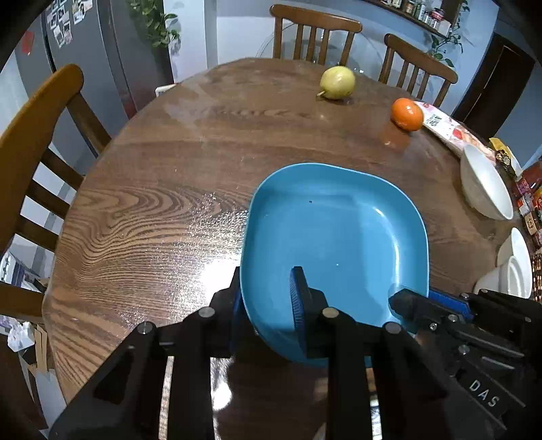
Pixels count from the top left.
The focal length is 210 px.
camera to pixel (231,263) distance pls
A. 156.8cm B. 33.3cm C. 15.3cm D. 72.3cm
C.
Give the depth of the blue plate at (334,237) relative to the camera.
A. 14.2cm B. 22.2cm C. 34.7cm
A.
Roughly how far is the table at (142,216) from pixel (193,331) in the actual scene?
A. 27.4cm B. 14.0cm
B.
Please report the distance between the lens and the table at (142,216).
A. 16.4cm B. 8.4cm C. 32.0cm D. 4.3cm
A.
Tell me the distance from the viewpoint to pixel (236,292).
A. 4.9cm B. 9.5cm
B.
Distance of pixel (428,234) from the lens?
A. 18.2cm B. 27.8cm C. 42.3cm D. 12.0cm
A.
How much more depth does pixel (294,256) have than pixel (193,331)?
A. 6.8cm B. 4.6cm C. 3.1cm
A.
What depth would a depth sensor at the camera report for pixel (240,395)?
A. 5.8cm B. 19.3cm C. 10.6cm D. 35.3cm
C.
